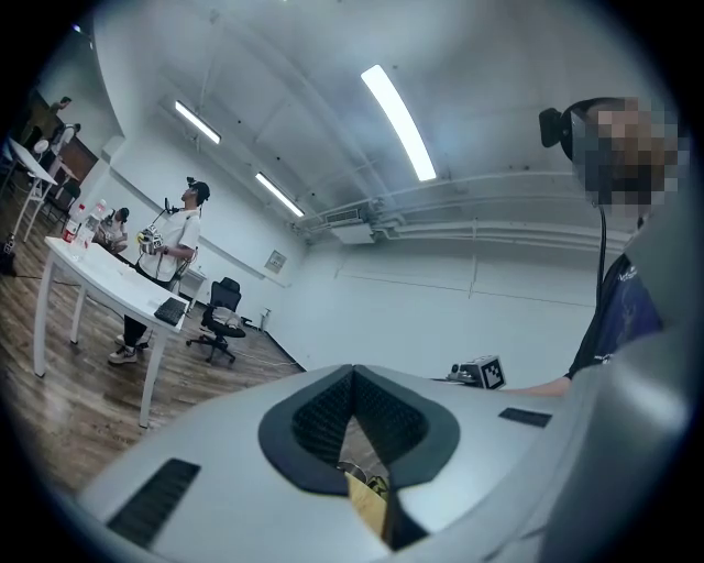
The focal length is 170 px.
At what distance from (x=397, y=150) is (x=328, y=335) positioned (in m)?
3.555

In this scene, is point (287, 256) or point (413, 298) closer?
point (413, 298)

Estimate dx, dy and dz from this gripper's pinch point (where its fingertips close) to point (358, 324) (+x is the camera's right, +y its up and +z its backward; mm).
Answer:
(46, -819, -2867)

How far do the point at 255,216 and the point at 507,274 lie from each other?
5752mm

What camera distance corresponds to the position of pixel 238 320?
219.3cm

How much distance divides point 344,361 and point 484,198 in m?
3.635

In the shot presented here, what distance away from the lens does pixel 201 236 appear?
3.198 metres

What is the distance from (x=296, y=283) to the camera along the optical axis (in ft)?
15.806

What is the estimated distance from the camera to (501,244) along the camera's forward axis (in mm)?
2138

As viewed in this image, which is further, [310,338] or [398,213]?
[310,338]

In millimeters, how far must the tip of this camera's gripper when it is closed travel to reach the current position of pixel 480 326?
2500

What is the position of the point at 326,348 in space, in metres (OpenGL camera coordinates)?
(-0.574, -1.401, -3.116)

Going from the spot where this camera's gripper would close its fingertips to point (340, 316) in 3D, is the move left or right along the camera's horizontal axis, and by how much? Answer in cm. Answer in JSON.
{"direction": "left", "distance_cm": 30.6}

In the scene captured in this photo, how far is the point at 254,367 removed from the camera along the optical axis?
2.239 metres

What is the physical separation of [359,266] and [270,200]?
3173mm

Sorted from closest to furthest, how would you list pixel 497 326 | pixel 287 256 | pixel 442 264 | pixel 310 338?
pixel 497 326
pixel 442 264
pixel 310 338
pixel 287 256

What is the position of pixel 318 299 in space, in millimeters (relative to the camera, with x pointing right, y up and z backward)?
(-882, -533, -3915)

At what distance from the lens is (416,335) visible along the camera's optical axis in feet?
7.601

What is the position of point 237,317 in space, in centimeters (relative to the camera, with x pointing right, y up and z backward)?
(-183.0, -61.7, -222.3)

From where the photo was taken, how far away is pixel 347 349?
2.851 metres

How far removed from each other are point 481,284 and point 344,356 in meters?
2.528

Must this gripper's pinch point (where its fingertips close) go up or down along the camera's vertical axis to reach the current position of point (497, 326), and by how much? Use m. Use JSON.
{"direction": "down", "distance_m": 0.585}

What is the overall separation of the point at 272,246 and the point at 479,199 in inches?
200.64

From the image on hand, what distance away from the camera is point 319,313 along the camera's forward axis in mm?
3656

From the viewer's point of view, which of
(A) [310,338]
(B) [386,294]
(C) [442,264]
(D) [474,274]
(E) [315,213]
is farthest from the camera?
(E) [315,213]

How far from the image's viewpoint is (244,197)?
3.822 m

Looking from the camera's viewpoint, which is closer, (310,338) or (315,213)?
(310,338)
